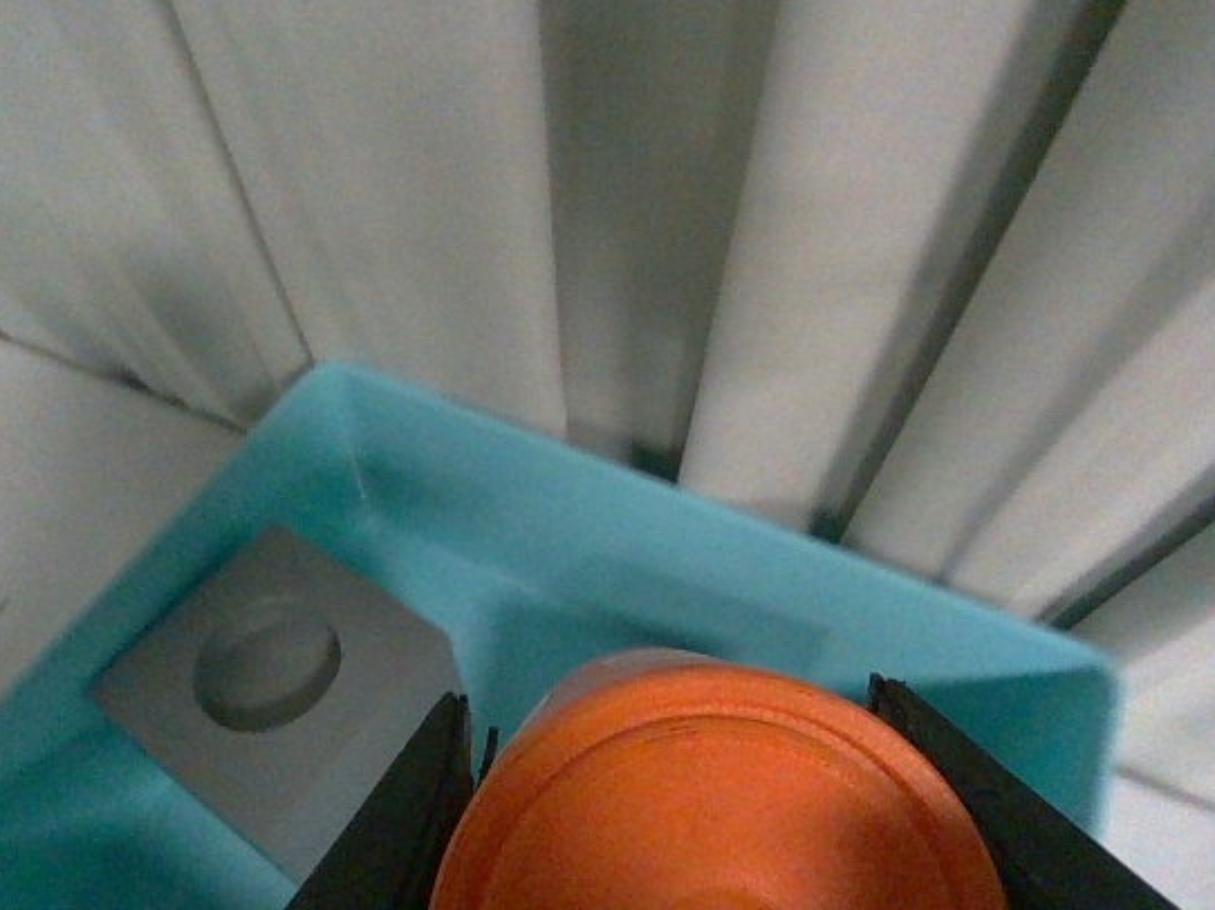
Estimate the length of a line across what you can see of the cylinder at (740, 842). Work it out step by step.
Physical size ~ 4.3 cm
Endpoints: (449, 842), (982, 842)
Size in pixels = 982 - 449 = 533 px
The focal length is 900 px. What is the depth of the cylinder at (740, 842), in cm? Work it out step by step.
Depth = focal length * physical size / size in pixels = 900 * 4.3 / 533 = 7.3 cm
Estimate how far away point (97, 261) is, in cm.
39.5
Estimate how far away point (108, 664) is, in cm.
31.7
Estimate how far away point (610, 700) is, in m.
0.072
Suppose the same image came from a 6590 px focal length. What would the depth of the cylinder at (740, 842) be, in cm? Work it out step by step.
Depth = focal length * physical size / size in pixels = 6590 * 4.3 / 533 = 53.2 cm
